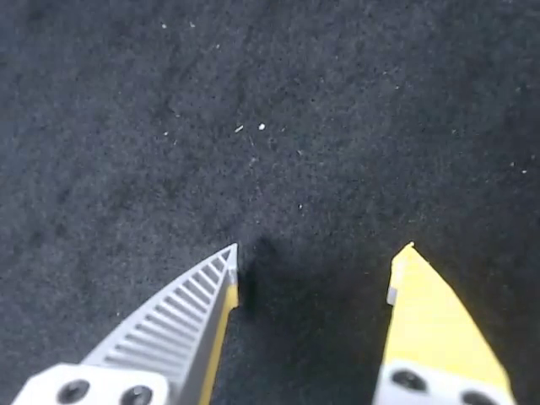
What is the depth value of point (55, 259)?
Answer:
Approx. 14.0 centimetres.
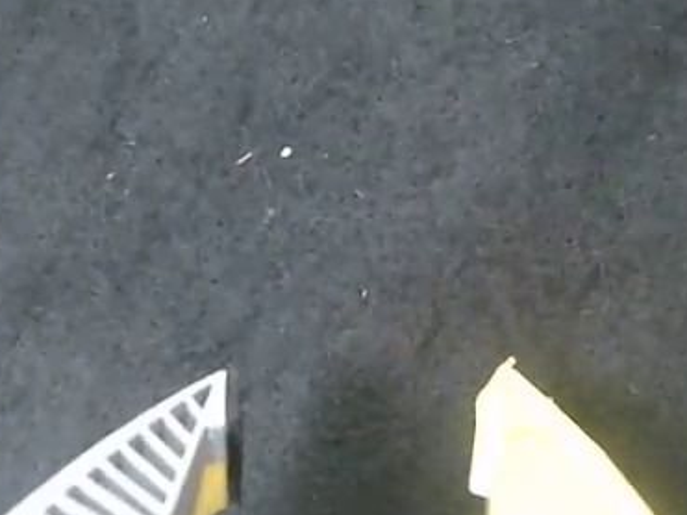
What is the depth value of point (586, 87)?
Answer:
Approx. 15.0 centimetres.
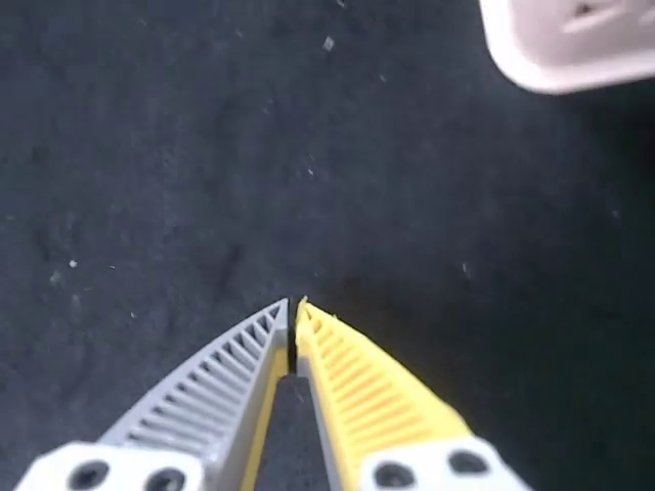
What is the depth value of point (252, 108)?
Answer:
Approx. 15.1 centimetres.
